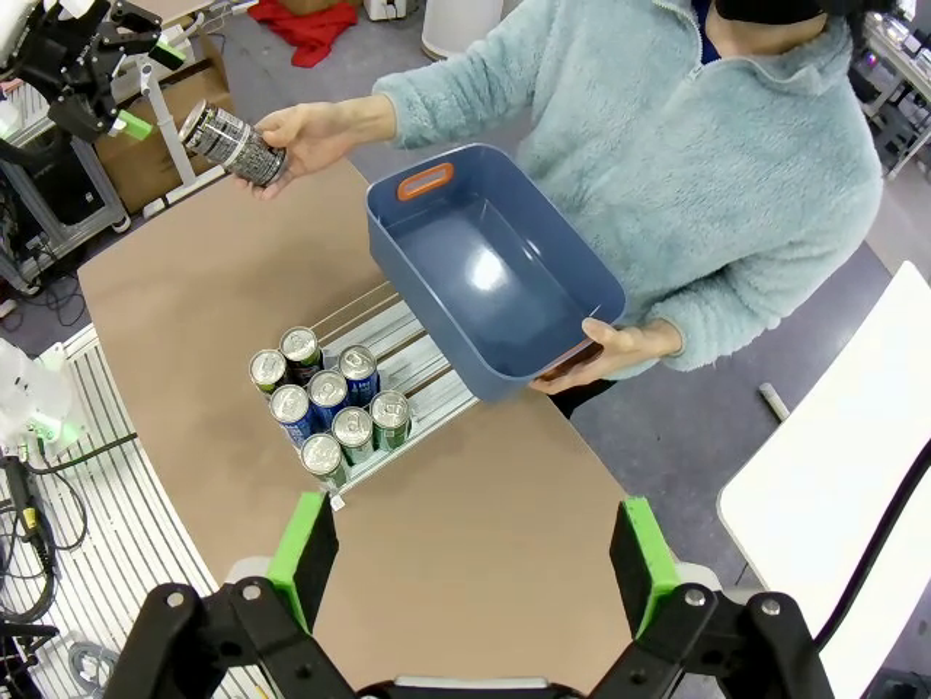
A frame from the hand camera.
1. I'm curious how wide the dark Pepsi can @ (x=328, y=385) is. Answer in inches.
1.9
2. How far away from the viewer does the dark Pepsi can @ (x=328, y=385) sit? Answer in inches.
26.0
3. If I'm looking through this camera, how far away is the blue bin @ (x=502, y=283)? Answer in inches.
25.5
